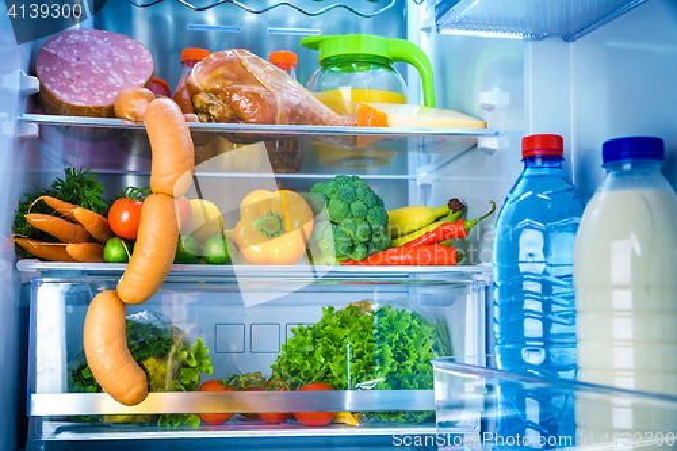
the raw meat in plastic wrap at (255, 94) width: 9.6 cm
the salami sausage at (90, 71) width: 11.0 cm
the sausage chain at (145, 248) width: 4.1 cm
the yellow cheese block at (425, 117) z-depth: 93.8 cm
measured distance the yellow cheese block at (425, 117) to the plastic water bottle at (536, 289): 33.1 cm
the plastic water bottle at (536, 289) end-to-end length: 27.6 cm
